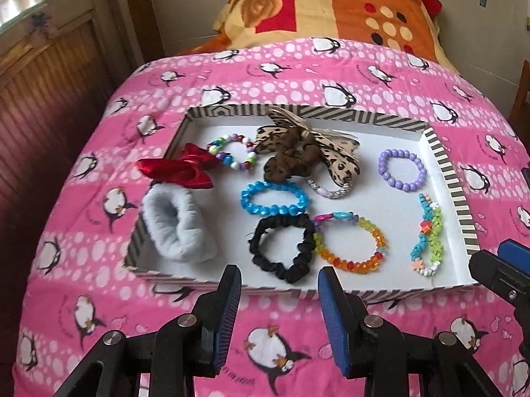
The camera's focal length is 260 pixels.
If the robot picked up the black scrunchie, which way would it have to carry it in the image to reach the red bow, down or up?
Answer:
up
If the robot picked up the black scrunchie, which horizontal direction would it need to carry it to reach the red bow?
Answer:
left
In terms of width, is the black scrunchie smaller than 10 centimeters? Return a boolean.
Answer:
true
